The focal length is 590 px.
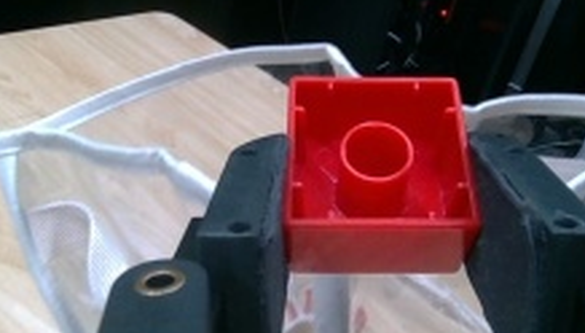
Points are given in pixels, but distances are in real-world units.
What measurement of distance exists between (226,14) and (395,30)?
609mm

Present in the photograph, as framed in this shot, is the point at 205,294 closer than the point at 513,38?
Yes

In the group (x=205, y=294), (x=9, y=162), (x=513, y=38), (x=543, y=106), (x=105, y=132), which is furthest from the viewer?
(x=513, y=38)

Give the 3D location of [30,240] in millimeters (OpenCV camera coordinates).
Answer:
(-112, 31, 259)

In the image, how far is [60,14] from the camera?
151.6cm

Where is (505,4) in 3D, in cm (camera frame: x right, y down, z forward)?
(63.8, -48.5, 168.1)

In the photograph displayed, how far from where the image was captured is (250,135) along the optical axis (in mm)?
555

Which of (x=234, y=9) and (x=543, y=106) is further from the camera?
(x=234, y=9)

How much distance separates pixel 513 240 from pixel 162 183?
185 millimetres

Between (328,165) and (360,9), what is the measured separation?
5.314 ft

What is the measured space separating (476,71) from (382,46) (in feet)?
1.21

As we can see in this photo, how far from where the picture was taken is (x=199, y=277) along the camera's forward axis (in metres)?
0.07

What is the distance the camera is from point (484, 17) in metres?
1.86

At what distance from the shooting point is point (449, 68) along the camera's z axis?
208.8cm

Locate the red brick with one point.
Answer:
[379, 173]

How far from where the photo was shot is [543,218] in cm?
7.2

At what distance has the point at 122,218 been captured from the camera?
263mm

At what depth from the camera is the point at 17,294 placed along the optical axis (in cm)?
36.4
